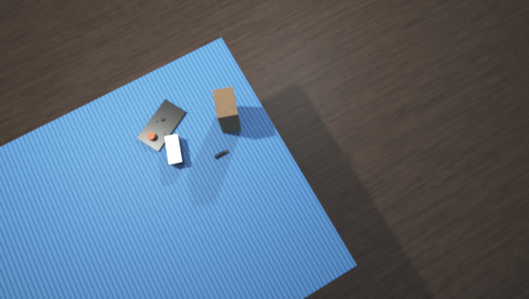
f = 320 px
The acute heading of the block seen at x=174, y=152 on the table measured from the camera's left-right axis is 78 degrees.
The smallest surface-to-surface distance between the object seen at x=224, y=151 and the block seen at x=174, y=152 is 109 mm.
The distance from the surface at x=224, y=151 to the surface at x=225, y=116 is 192 mm.
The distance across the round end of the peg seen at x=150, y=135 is 28 mm.
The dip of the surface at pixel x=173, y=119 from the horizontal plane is 0 degrees.
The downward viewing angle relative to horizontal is 78 degrees.
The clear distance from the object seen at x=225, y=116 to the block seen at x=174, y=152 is 159 mm.
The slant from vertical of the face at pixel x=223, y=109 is 90 degrees.
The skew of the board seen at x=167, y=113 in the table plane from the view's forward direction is 28 degrees.
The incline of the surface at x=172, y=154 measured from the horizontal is 0 degrees.
